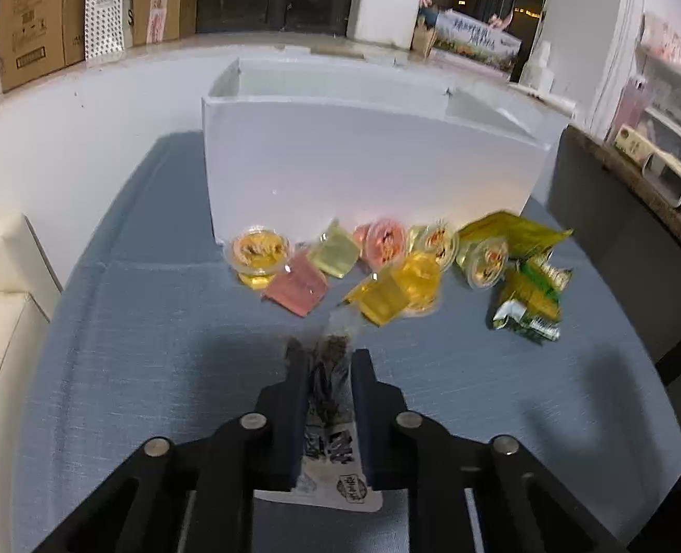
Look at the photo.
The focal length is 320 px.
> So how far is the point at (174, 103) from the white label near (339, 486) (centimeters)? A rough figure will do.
It comes to 52 cm.
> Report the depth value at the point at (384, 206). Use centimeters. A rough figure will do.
That's 25 cm.
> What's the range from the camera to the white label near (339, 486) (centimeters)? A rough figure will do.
Maybe 11 cm.
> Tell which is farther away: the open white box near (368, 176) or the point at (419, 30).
The point at (419, 30), by depth.
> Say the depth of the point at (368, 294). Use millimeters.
208 mm.
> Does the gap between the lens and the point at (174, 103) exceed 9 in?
yes
